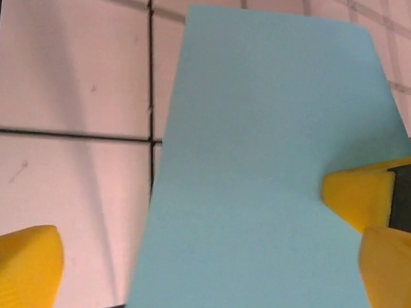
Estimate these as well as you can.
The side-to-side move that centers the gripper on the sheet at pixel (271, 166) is 33 mm to the right.
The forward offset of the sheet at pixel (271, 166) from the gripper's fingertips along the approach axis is 90 mm.
